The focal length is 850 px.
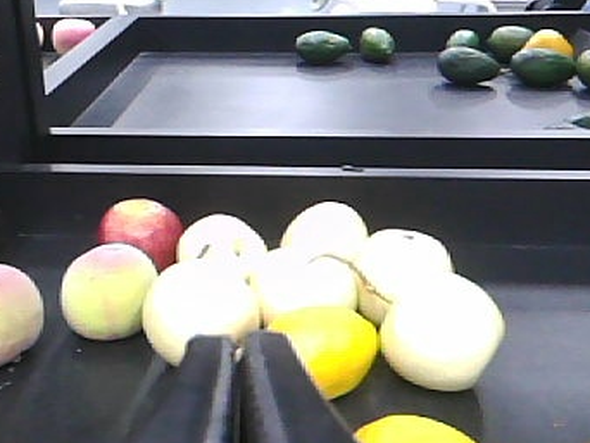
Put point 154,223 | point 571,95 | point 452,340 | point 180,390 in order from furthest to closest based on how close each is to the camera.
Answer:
point 571,95, point 154,223, point 452,340, point 180,390

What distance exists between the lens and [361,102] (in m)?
1.272

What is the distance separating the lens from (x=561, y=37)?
1395 mm

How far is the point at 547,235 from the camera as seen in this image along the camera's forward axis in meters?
0.835

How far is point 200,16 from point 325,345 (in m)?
1.121

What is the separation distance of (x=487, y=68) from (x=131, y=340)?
859mm

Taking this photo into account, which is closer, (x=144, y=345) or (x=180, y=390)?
(x=180, y=390)

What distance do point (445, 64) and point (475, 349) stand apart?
0.850 metres

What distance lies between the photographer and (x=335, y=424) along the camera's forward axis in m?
0.093

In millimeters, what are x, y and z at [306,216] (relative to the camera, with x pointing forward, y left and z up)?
(730, -9, 4)

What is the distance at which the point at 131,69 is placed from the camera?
4.799ft

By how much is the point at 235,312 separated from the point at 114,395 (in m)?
0.105

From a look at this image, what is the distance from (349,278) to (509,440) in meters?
0.164

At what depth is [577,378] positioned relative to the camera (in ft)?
2.075

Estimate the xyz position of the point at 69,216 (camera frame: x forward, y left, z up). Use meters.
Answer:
(0.850, 0.228, 0.005)

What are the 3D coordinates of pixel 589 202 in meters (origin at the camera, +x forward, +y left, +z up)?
(0.819, -0.272, 0.018)

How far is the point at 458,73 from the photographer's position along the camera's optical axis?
4.433 feet

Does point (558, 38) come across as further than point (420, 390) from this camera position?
Yes

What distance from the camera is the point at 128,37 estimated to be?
4.877ft

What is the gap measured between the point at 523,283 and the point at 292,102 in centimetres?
59.0

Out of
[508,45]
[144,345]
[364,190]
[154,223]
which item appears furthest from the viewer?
[508,45]

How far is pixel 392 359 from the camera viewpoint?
606mm

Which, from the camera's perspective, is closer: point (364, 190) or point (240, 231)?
point (240, 231)
